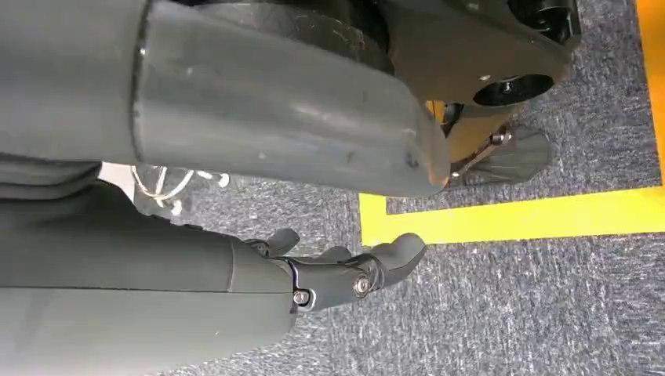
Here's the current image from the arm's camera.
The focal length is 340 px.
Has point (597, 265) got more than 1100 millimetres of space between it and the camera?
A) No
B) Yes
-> A) No
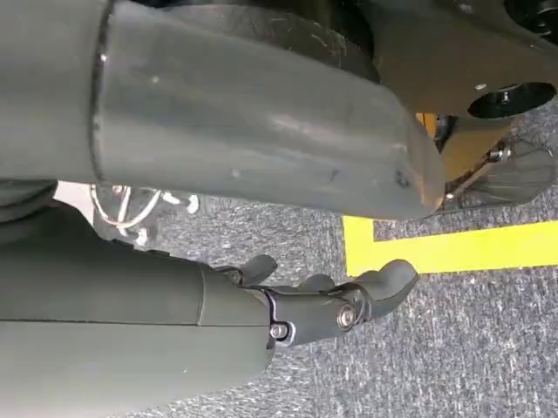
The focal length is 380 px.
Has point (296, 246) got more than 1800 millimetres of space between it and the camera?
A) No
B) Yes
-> A) No
